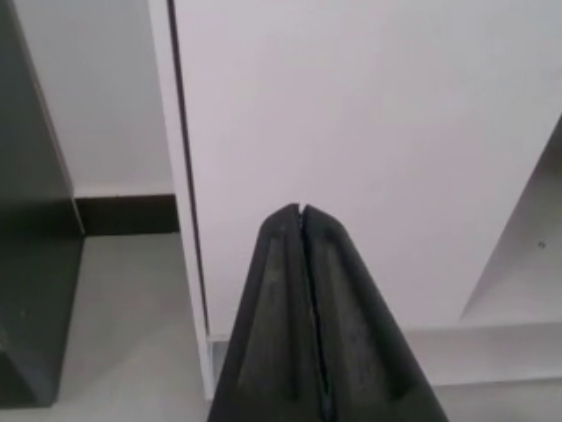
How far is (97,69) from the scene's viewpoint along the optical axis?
497mm

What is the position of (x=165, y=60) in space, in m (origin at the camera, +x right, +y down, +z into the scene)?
(-0.052, -0.067, 0.260)

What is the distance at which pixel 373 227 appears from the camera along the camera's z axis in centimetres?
35.3

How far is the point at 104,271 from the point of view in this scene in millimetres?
600

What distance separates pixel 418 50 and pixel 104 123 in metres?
0.352

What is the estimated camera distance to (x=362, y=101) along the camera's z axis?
0.934 ft

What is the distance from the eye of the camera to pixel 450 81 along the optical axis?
0.282m

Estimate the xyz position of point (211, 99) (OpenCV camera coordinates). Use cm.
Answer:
(-3.3, -5.2, 27.4)

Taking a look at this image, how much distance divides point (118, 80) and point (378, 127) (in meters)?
0.294

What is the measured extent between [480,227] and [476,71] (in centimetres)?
11.7

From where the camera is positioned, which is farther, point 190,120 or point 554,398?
point 554,398

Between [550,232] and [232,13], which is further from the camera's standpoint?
[550,232]

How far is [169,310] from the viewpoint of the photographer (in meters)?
0.570

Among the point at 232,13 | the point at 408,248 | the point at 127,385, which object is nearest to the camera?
the point at 232,13

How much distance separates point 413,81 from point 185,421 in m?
0.356

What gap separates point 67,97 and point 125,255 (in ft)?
0.602

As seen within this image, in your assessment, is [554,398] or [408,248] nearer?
[408,248]

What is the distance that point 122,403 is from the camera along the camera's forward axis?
0.499 meters

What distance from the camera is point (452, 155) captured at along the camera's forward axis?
317 mm

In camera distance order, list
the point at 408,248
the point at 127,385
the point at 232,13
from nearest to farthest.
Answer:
the point at 232,13 → the point at 408,248 → the point at 127,385

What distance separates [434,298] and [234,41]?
0.248 m

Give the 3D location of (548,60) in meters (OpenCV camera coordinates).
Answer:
(0.126, -0.070, 0.281)

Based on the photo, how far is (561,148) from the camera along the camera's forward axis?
1.899ft
